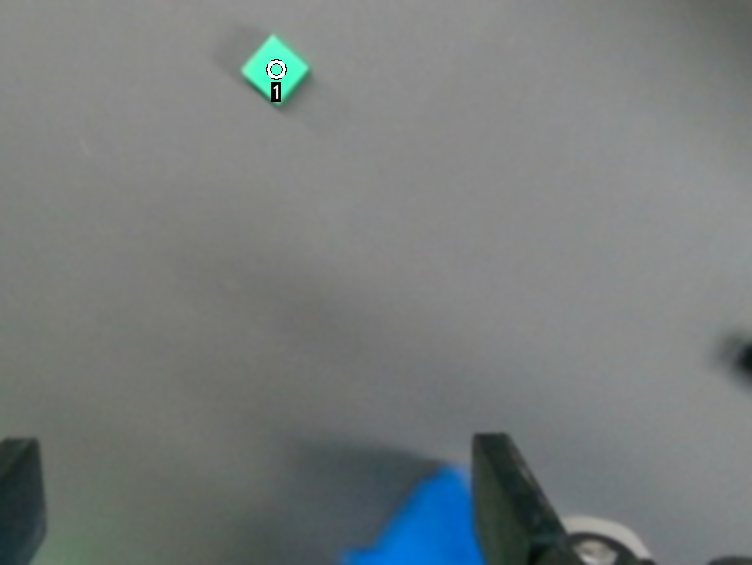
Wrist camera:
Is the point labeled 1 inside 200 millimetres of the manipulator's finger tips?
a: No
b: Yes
a
